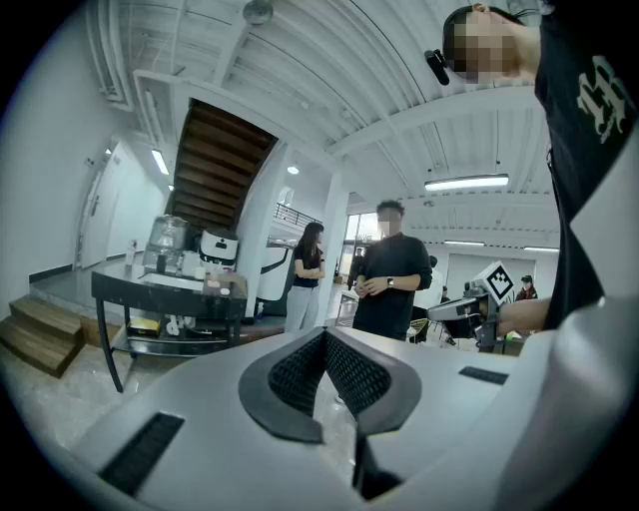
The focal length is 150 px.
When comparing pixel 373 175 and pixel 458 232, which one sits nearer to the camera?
pixel 373 175

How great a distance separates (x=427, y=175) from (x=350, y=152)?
1311 millimetres

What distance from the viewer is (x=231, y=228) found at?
300.5 cm

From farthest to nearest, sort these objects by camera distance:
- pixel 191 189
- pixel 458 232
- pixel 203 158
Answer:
pixel 458 232
pixel 191 189
pixel 203 158

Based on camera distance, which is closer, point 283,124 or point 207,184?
point 283,124

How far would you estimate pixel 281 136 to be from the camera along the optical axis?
161.8 cm

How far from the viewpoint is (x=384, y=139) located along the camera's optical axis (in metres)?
1.631

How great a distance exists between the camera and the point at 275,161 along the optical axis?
2.018 m

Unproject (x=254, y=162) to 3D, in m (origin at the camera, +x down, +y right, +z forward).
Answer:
(-1.466, -1.082, 2.093)

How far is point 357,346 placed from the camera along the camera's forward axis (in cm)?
7.0

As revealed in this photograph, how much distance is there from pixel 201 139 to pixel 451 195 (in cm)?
426.8

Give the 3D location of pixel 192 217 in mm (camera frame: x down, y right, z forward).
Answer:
(-731, -2600, 2450)

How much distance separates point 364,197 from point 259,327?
269.8 centimetres

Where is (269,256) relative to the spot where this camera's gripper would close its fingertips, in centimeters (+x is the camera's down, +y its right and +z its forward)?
(-0.2, -73.8, 192.3)

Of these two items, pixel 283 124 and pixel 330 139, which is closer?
pixel 283 124

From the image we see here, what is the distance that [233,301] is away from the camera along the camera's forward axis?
33.87 inches

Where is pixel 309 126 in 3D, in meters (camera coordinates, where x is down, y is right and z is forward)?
(-1.688, -0.167, 1.651)

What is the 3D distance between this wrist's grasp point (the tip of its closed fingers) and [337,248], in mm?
2088

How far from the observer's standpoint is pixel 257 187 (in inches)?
97.16

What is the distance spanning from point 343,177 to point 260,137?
1.355m

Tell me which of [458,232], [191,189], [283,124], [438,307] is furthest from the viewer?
[458,232]

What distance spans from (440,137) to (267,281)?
2.929 m

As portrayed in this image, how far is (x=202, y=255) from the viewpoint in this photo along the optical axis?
180.5cm

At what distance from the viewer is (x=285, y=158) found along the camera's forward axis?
1.765 meters

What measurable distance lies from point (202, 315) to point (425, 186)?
9.299 feet

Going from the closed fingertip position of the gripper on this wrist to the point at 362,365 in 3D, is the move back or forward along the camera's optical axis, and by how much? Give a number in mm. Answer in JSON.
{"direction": "back", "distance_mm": 48}

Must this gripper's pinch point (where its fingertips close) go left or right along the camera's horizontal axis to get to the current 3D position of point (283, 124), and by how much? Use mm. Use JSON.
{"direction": "left", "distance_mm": 466}
